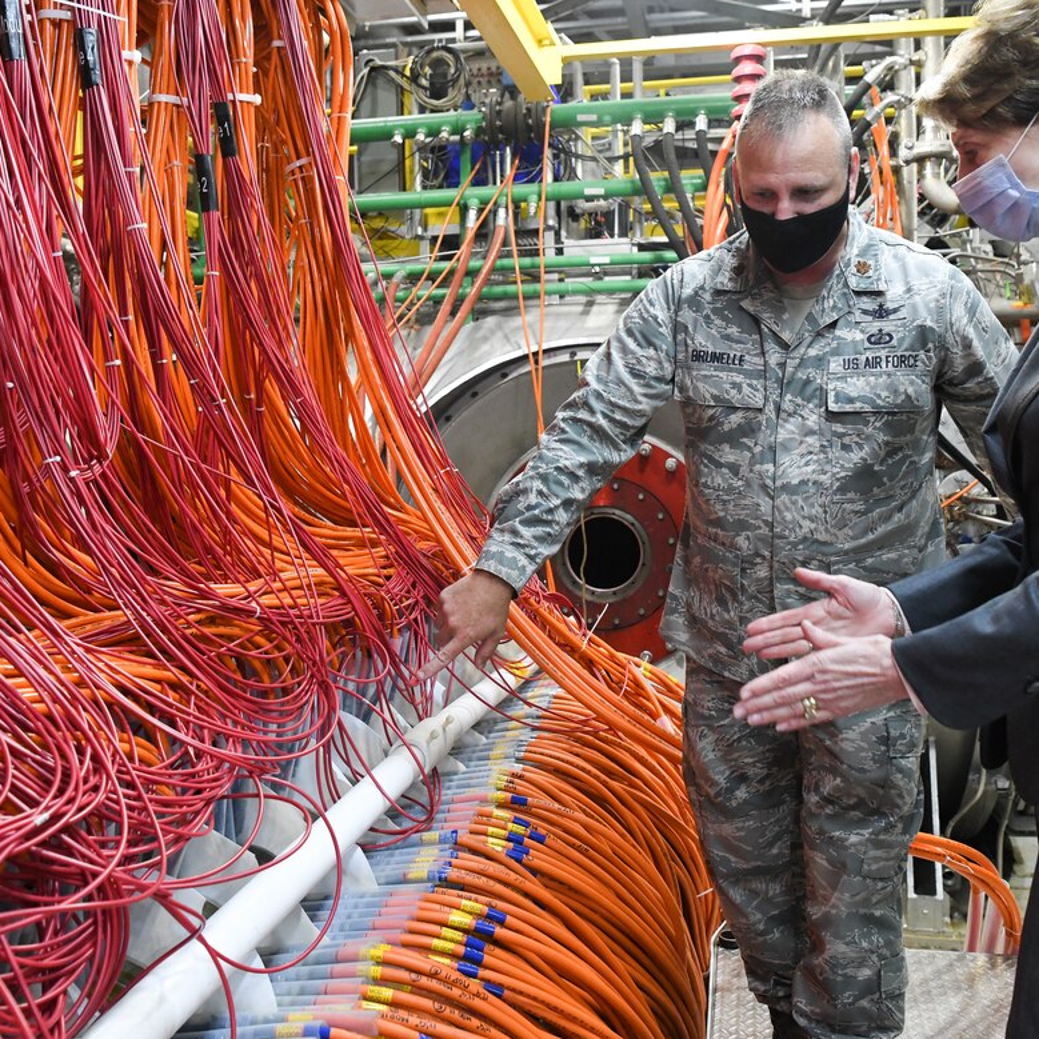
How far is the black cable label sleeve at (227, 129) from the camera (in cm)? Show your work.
Edges: (221, 100), (230, 157)
Real size: about 10.5 cm
Apparent size = sqrt((230 - 221)^2 + (157 - 100)^2) = 58 px
Focal length: about 1210 px
Depth = focal length * real size / apparent size = 1210 * 10.5 / 58 = 219.1 cm
